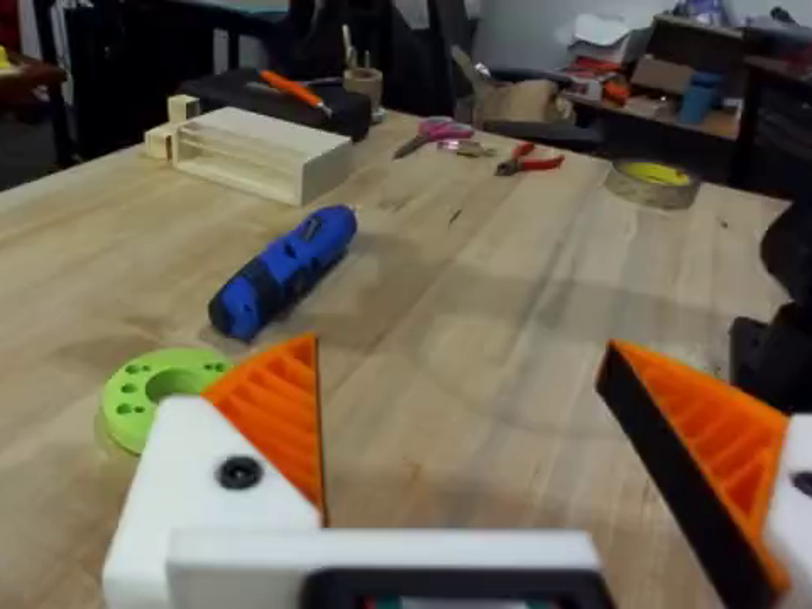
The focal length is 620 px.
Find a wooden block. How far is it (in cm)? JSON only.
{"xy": [278, 159], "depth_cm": 67.1}
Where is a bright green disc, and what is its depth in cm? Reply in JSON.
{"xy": [164, 373], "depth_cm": 40.2}
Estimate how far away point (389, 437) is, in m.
0.396
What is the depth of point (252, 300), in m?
0.458
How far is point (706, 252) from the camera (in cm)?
65.6
